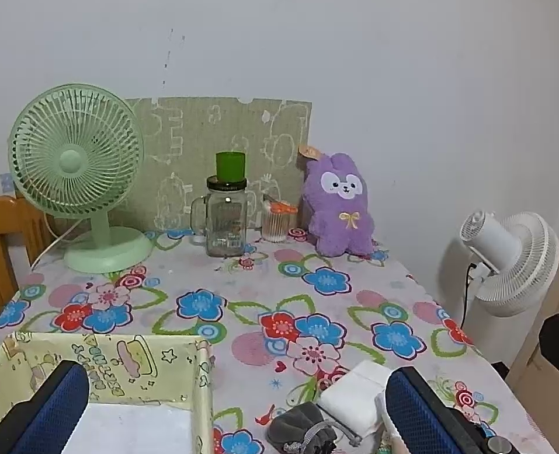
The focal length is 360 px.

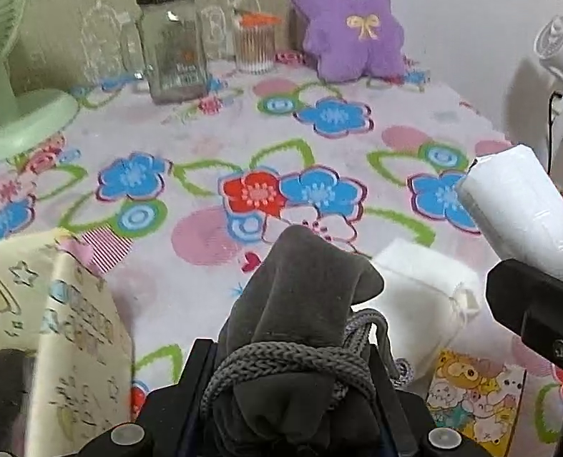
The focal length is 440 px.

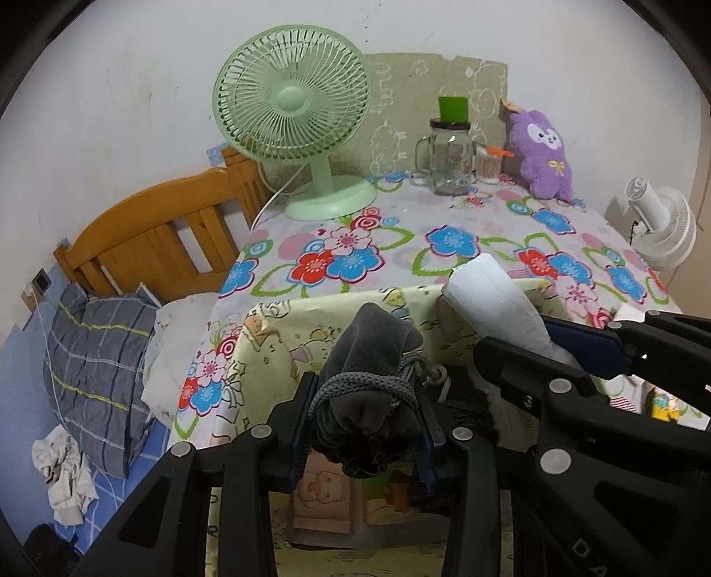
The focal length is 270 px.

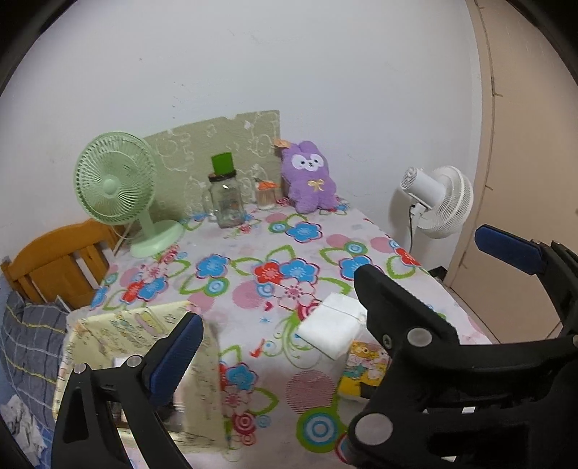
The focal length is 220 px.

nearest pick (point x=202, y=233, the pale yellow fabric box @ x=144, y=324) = The pale yellow fabric box @ x=144, y=324
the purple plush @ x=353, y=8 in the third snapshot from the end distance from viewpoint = 499 mm
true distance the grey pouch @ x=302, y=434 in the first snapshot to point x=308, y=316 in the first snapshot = 233 mm
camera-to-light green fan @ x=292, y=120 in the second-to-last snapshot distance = 278 mm
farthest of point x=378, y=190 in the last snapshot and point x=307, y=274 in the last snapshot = Point x=378, y=190 in the last snapshot
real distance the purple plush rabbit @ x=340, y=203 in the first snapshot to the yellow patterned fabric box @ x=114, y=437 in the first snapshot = 558 mm
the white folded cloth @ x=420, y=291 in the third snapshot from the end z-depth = 244 mm
